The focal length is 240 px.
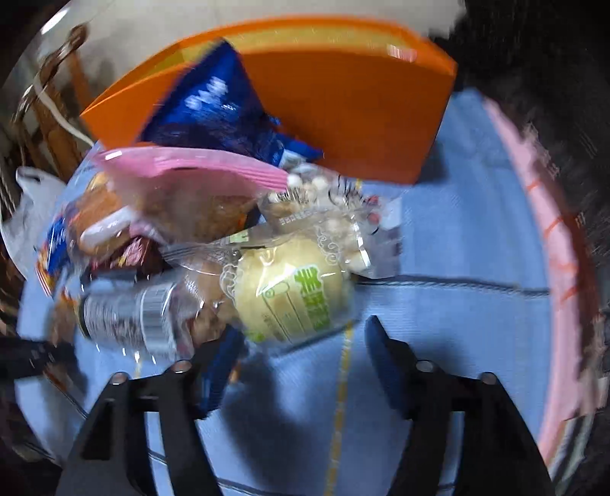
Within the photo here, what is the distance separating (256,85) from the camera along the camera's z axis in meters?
0.118

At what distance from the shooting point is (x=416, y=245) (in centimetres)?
16.8

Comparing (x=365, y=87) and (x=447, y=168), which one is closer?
(x=365, y=87)

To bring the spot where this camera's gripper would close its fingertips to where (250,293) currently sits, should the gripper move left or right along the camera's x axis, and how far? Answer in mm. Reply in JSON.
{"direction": "left", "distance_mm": 26}

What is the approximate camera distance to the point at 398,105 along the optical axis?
0.118m

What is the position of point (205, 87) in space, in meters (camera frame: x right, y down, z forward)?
(-0.051, -0.087, 0.087)

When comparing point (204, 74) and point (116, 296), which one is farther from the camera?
point (116, 296)

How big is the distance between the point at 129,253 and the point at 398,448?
0.777ft

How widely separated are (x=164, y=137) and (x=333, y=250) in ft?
0.388

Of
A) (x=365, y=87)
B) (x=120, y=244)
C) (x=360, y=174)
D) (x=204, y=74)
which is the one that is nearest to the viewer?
(x=204, y=74)

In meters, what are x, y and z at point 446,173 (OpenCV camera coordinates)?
(0.142, -0.088, 0.197)

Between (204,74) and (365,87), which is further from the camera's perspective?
(365,87)

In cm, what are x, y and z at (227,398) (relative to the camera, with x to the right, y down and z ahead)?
(-5.3, 9.3, 13.2)

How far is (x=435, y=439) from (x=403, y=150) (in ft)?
0.572

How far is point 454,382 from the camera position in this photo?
67 millimetres

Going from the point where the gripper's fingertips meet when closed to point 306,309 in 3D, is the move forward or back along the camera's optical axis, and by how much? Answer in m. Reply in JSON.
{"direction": "back", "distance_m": 0.027}

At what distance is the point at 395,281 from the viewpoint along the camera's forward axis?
0.158 m

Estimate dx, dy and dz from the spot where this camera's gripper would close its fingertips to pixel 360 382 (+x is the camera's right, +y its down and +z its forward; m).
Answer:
(0.034, 0.042, 0.004)

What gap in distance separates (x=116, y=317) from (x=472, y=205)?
30.2 cm

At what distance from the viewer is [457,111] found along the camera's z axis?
255 mm

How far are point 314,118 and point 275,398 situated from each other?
18.7cm

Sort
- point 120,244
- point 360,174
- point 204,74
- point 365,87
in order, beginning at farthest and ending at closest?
point 360,174
point 120,244
point 365,87
point 204,74

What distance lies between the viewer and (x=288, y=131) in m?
0.152

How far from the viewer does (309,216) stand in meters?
0.126

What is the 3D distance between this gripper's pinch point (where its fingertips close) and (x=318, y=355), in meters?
0.028

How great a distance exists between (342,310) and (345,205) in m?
0.058

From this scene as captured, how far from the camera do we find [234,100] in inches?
3.65
